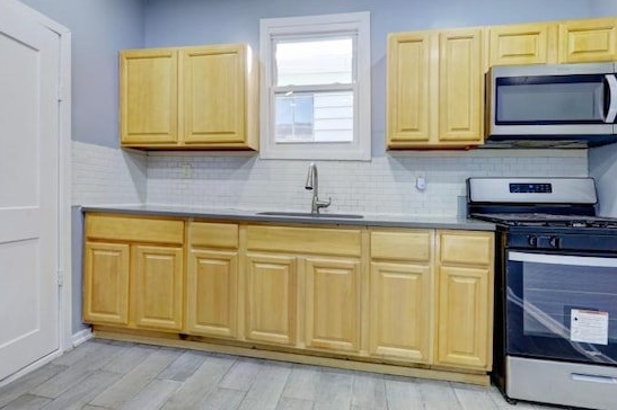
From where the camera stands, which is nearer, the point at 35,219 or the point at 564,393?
the point at 564,393

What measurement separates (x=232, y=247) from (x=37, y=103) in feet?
4.62

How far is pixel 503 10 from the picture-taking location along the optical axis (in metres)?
2.55

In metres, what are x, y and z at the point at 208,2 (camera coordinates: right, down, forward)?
(-0.84, -1.68, 2.98)

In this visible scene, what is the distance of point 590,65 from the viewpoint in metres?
2.07

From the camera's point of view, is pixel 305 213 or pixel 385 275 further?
pixel 305 213

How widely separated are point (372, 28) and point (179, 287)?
234 cm

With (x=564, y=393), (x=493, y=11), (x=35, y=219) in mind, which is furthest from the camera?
(x=493, y=11)

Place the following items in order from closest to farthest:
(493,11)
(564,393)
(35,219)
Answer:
1. (564,393)
2. (35,219)
3. (493,11)

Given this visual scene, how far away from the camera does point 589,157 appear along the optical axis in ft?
8.10

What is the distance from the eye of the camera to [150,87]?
9.08 ft

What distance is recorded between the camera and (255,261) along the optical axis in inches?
88.8

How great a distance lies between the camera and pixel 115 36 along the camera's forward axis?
9.07 ft

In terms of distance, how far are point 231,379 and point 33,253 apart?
54.0 inches

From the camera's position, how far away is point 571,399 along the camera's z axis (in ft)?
5.85

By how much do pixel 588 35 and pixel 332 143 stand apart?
68.8 inches

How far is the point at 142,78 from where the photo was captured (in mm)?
2774

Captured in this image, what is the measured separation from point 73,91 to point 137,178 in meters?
0.85

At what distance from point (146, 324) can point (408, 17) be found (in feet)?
9.45

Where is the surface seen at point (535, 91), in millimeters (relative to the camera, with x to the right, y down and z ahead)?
(1355, -678, 2133)

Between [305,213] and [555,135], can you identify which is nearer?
[555,135]

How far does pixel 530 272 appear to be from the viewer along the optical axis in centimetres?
184

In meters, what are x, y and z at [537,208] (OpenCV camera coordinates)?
(1.56, 0.03, 2.45)
